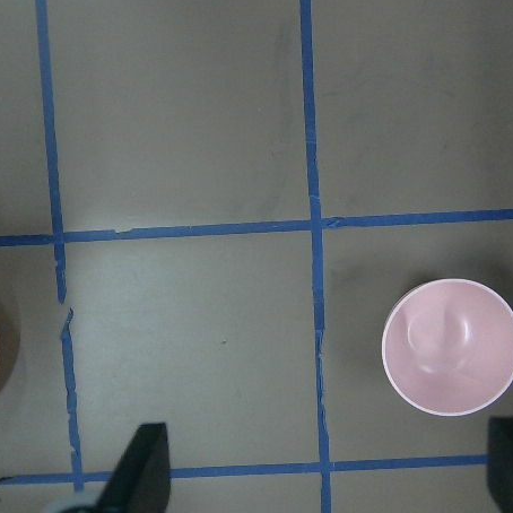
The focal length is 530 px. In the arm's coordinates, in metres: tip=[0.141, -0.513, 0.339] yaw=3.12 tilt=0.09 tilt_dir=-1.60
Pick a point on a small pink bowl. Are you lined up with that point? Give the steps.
Small pink bowl: pixel (453, 338)
Going straight down, the gripper lands at: (302, 296)
Error right in the picture ≈ 0.143 m
Error up in the picture ≈ -0.043 m
Picture right, in the arm's axes = (cos(yaw), sin(yaw)) = (cos(3.12), sin(3.12)) = (-1.000, 0.022)
Picture up, in the arm's axes = (-sin(yaw), cos(yaw)) = (-0.022, -1.000)
Move = error right × picture right + error up × picture up = 0.143 × (-1.000, 0.022) + (-0.043) × (-0.022, -1.000) = (-0.142, 0.046) m
Target = tip + move = (0.141, -0.513) + (-0.142, 0.046) = (-0.001, -0.467) m
Length of the move = √((-0.142)² + 0.046²) = 0.149 m
Lined up (within 0.02 m)? 0.149 ≥ 0.02, so no
